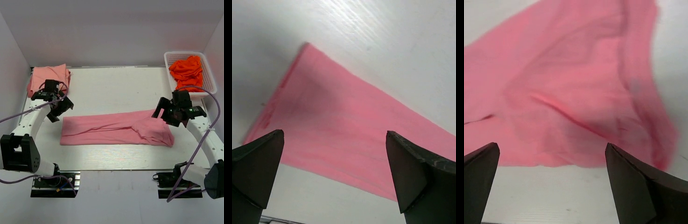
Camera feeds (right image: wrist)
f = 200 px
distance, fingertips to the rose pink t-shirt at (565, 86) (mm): 126
